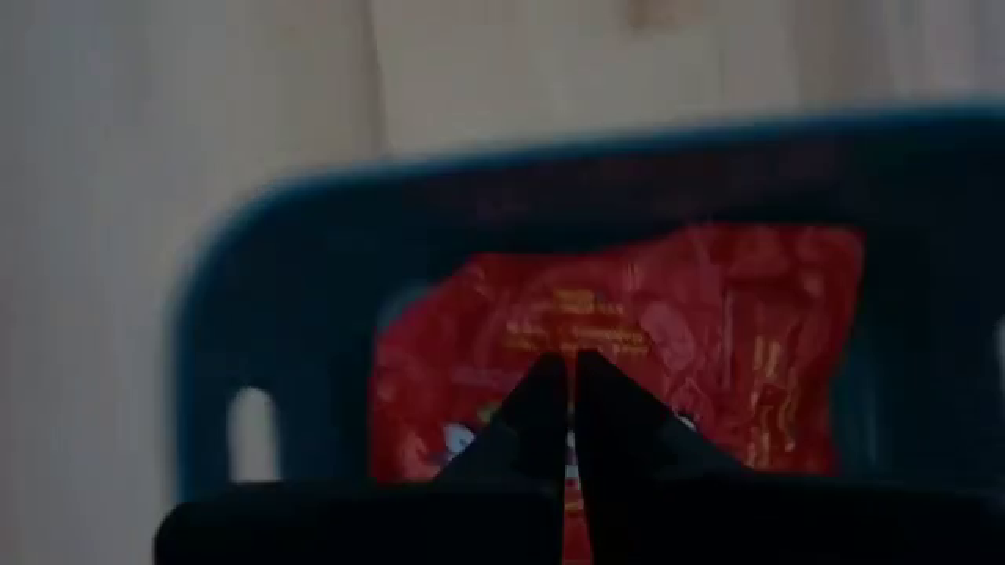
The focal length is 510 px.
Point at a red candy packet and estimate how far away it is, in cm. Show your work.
Pixel: (713, 306)
Edges: (375, 356), (840, 347)
Apparent span = sqrt((840 - 375)**2 + (356 - 347)**2) = 465 px
Actual span ~ 11.4 cm
Depth = focal length * actual span / apparent span = 510 * 11.4 / 465 = 12.5 cm
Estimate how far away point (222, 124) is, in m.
0.15
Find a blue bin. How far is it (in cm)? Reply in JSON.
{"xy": [902, 402], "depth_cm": 12.8}
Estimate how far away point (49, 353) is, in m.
0.15
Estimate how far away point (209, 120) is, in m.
0.15
